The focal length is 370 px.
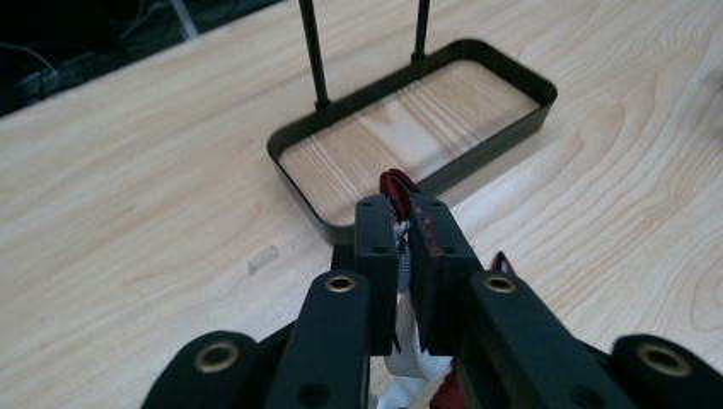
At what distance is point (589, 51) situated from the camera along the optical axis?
333 mm

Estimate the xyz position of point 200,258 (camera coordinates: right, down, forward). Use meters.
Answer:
(-0.105, 0.035, 0.241)

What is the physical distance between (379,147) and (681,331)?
207 millimetres

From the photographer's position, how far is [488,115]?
28.4 cm

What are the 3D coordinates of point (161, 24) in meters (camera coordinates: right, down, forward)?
(-0.887, -0.798, 1.623)

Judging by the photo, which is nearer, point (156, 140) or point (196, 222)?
point (196, 222)

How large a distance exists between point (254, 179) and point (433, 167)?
0.430 ft

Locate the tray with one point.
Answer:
(490,157)

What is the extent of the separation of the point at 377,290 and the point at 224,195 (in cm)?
21.8

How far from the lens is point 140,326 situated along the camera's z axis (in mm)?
218

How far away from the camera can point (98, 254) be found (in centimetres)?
24.8

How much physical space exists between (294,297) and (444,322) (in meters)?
0.157

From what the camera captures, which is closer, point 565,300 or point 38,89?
point 565,300

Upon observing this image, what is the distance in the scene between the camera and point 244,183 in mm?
274

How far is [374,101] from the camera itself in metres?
0.298

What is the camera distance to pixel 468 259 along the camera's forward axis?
77 mm

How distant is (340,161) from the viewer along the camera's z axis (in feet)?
0.878
